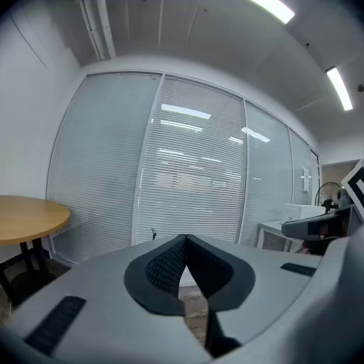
1. How far is the surface at (228, 133) from me, looking through this camera? (in cm) Answer in a sentence.
The image puts the surface at (228, 133) at a depth of 89.7 centimeters.
2. How far is the surface at (184, 198) from me, looking through this camera? (in cm) Answer in a sentence.
The image puts the surface at (184, 198) at a depth of 80.6 centimeters.
3. How far is the surface at (172, 94) from me, looking through this camera? (in cm) Answer in a sentence.
The image puts the surface at (172, 94) at a depth of 81.3 centimeters.
4. How far is the surface at (277, 133) from me, looking through this camera? (in cm) Answer in a sentence.
The image puts the surface at (277, 133) at a depth of 104.3 centimeters.
5. How far is the surface at (254, 214) from me, looking through this camera? (in cm) Answer in a sentence.
The image puts the surface at (254, 214) at a depth of 92.2 centimeters.
